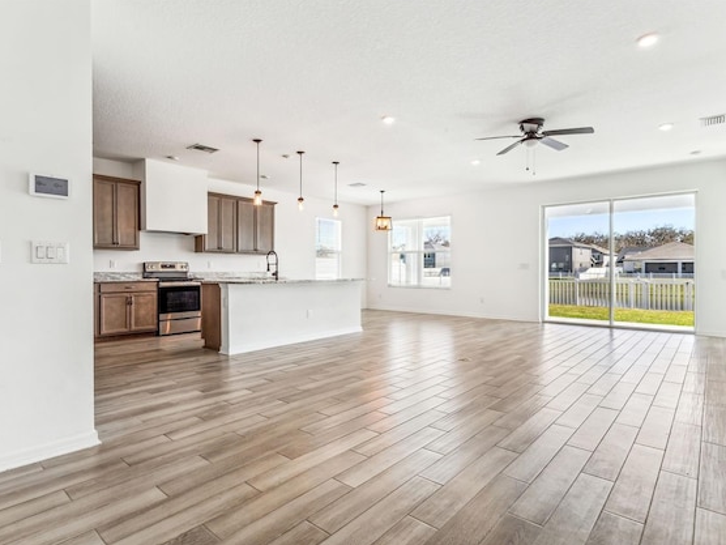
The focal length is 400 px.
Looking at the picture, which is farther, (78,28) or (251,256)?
(251,256)

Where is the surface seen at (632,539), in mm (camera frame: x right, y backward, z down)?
(1099, -1678, 1088)

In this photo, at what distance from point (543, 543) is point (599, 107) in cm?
445

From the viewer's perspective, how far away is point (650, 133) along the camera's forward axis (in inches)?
211

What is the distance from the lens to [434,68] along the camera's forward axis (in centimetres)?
354

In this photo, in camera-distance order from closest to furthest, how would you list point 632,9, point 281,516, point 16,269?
point 281,516, point 16,269, point 632,9

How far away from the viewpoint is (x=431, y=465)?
89.0 inches

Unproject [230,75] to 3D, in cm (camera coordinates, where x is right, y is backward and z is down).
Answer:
(-120, -361, -178)

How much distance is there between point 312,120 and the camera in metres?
4.74

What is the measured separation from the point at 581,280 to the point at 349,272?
537cm

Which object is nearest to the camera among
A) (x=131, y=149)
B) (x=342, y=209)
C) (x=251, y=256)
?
(x=131, y=149)

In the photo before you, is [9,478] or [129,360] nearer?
[9,478]

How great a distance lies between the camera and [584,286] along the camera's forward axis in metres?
8.20

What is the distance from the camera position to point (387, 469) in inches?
86.8

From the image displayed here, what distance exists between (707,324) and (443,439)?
6.63 m

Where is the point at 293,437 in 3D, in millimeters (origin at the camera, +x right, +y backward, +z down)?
(-459, -2614, 1075)

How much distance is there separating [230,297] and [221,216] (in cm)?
302

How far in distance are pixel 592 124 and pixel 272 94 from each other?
3.83 m

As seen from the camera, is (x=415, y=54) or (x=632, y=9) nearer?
(x=632, y=9)

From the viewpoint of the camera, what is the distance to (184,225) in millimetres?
6865

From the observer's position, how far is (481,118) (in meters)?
4.74

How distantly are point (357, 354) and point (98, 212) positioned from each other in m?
4.52

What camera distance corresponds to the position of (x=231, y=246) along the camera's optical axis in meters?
7.76
